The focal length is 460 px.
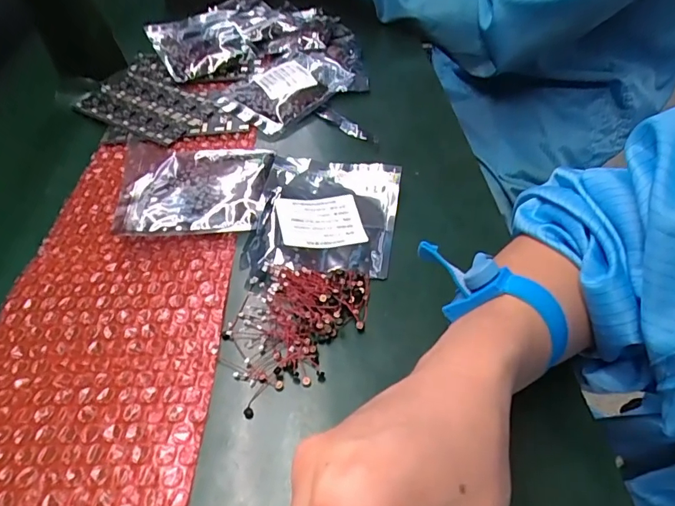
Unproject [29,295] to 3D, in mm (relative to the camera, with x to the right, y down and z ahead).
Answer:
(-196, 27, 290)

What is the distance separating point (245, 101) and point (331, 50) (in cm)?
13.5

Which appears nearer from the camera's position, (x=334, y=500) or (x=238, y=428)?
(x=334, y=500)

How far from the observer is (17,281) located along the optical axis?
0.299m

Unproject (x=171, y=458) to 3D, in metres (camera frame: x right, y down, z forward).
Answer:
(-0.081, 0.101, 0.222)

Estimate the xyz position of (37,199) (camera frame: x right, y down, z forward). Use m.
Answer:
(-0.239, -0.043, 0.363)

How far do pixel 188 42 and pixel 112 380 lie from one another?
0.409m

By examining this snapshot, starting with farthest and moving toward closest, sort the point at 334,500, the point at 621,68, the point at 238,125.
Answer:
the point at 621,68 → the point at 238,125 → the point at 334,500

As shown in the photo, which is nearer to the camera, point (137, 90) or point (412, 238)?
point (412, 238)

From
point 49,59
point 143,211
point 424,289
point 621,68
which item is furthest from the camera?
point 621,68

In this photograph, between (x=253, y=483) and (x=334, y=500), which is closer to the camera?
(x=334, y=500)

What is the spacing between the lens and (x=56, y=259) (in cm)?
31.6

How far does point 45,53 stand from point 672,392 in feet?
1.889

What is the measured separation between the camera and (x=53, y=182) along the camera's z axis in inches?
14.76

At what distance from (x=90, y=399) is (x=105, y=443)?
2.9cm

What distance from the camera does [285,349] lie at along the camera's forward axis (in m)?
0.264

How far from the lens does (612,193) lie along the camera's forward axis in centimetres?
22.8

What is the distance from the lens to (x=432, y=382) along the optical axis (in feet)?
0.480

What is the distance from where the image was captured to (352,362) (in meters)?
0.261

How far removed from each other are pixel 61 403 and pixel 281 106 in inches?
11.58

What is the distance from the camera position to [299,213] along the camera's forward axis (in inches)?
12.81

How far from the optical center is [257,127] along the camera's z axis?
41.5 cm

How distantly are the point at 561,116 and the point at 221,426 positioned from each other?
0.693 metres
